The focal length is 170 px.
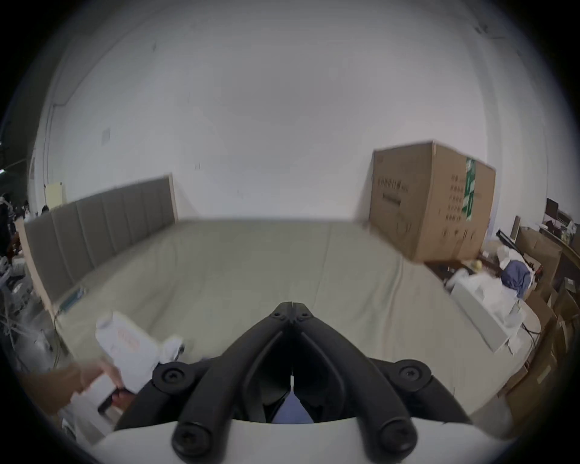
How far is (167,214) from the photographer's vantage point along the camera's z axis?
1.094 metres

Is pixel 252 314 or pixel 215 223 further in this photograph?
pixel 215 223

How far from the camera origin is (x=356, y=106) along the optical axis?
89.6 centimetres

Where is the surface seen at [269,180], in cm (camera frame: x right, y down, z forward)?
(-13.4, -35.1, 111.9)

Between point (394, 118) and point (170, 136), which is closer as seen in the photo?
point (394, 118)

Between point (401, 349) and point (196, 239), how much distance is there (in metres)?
0.925

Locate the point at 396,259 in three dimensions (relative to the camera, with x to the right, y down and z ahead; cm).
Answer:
(44.7, 11.3, 62.7)

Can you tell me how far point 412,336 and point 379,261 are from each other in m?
0.361

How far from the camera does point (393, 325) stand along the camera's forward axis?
12.77 inches

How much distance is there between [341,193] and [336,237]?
0.415 meters

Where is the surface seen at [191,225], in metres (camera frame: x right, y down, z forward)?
(-0.639, -0.043, 1.009)

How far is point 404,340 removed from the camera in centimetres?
27.8

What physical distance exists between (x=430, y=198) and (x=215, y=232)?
1.035m

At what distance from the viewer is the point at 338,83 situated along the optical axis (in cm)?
84.5

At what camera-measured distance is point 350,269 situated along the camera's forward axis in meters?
0.568

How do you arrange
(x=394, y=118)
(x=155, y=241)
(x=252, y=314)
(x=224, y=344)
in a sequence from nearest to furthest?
(x=224, y=344), (x=252, y=314), (x=155, y=241), (x=394, y=118)

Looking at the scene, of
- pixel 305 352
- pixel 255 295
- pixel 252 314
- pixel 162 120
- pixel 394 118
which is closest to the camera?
pixel 305 352

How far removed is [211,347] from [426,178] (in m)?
0.855

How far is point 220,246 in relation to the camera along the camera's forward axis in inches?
29.09

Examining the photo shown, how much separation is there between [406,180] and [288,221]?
2.353 feet

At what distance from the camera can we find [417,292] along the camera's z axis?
0.421 meters

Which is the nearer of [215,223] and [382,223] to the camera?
[382,223]

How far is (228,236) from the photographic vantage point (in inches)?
33.11
